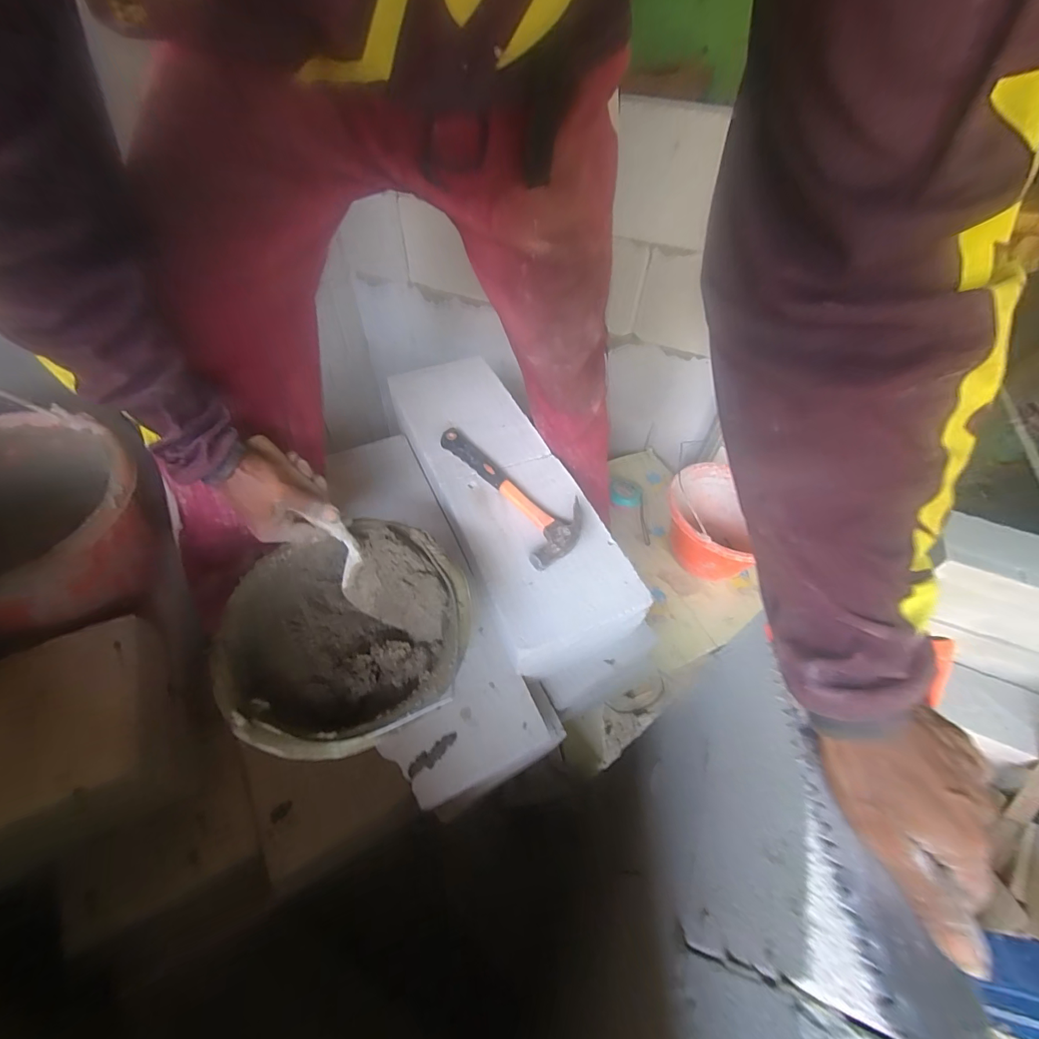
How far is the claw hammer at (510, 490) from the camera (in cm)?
67.6
